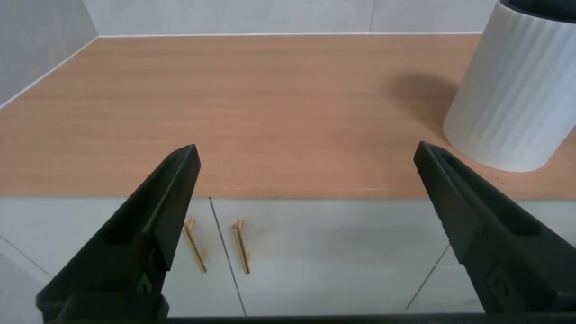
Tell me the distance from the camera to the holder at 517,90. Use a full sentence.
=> The z-distance from the camera to the holder at 517,90 is 33.6 cm.
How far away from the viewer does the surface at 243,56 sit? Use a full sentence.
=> The surface at 243,56 is at a depth of 71.4 cm.
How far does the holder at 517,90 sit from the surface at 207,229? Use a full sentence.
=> Between the surface at 207,229 and the holder at 517,90, the distance is 45.8 cm.
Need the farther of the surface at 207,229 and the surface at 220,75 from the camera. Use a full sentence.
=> Out of the surface at 207,229 and the surface at 220,75, the one further from the camera is the surface at 220,75.
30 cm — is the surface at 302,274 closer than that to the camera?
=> No
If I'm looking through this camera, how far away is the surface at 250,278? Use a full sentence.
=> The distance from the camera to the surface at 250,278 is 61.9 cm.
